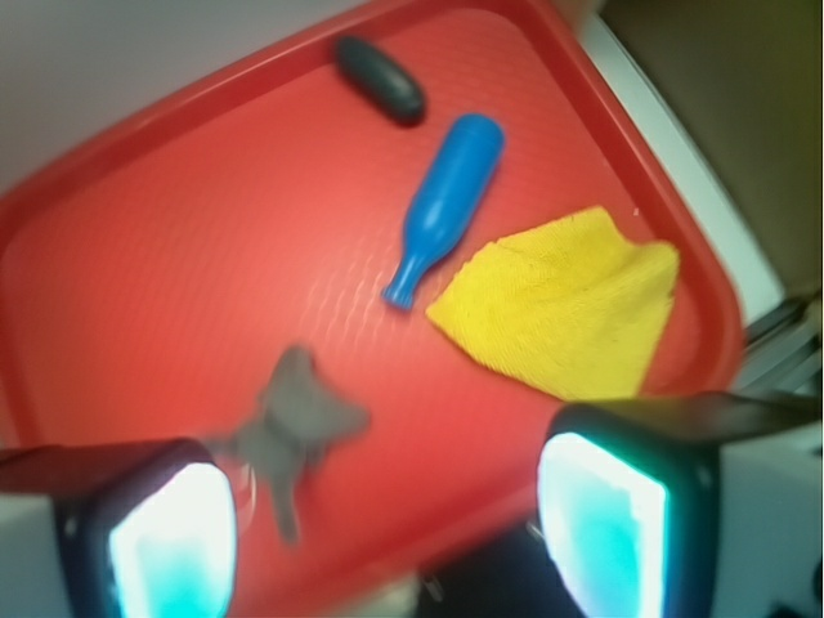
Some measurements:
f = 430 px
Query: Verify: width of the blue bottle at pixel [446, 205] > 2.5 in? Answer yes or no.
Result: no
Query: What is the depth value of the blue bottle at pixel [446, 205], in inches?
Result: The camera is 9 in from the blue bottle at pixel [446, 205].
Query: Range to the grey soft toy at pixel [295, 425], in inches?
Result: It's 8 in away.
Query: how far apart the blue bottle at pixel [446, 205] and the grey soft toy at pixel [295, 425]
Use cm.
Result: Approximately 14 cm.
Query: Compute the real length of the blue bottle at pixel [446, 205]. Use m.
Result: 0.12 m or so.
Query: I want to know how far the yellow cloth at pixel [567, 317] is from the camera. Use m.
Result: 0.21 m, roughly.
